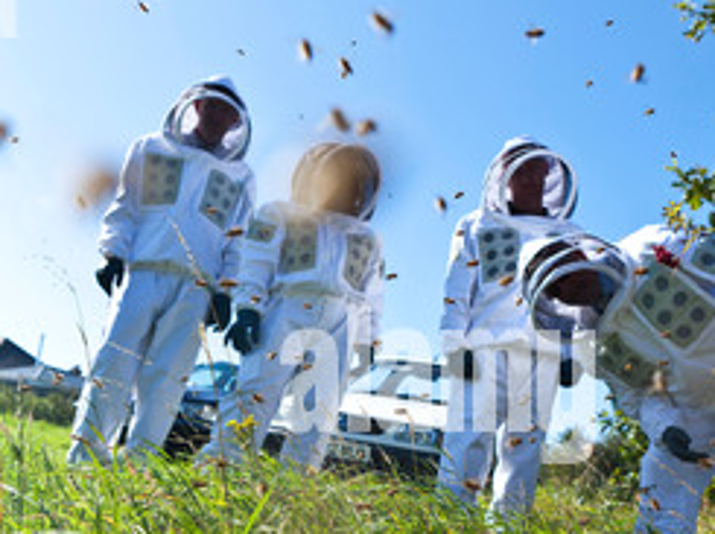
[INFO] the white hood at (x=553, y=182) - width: 1.2 ft
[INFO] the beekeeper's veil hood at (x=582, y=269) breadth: 1.1 ft
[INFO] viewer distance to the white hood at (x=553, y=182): 15.1 ft
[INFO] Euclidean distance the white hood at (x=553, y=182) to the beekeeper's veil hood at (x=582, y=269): 3.9 ft
